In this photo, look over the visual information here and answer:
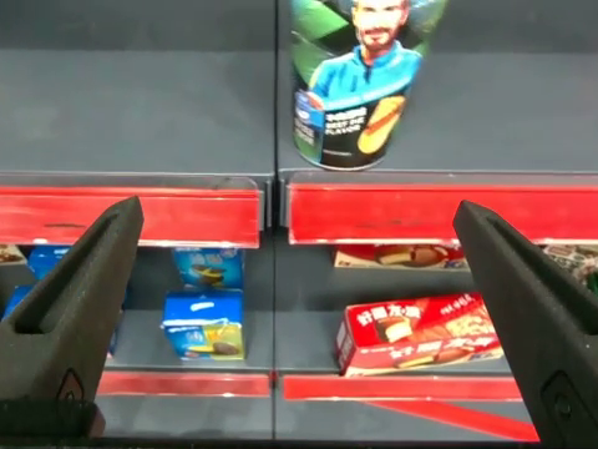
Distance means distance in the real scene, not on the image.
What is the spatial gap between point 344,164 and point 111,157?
5.92 inches

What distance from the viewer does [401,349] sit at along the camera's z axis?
547 mm

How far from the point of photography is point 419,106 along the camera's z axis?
309 mm

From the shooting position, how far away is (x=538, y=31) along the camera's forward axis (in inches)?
14.54

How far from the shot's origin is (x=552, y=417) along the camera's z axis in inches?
3.33

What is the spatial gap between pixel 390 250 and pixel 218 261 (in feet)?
0.916

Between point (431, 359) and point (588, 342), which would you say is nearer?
point (588, 342)

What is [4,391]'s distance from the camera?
0.062 meters

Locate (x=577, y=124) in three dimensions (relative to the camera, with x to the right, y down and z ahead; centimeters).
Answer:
(20.1, -7.3, 30.5)

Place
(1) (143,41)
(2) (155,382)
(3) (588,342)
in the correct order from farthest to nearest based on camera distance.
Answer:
(2) (155,382)
(1) (143,41)
(3) (588,342)

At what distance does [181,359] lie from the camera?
59.3 centimetres

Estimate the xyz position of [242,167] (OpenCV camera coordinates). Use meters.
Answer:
(-0.036, -0.036, 0.255)

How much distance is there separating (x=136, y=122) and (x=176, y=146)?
37 mm

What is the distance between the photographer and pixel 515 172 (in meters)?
0.278

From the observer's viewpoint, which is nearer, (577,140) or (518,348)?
(518,348)

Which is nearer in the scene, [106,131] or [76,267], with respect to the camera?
[76,267]

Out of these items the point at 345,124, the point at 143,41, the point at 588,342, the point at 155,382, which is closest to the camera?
the point at 588,342

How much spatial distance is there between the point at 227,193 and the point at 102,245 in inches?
6.56

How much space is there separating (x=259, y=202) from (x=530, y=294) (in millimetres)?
193

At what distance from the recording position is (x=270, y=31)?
1.097ft

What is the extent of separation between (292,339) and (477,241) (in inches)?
21.71

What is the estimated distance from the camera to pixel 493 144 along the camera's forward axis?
0.953 feet

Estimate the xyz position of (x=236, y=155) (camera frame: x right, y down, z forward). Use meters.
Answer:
(-0.041, -0.045, 0.260)
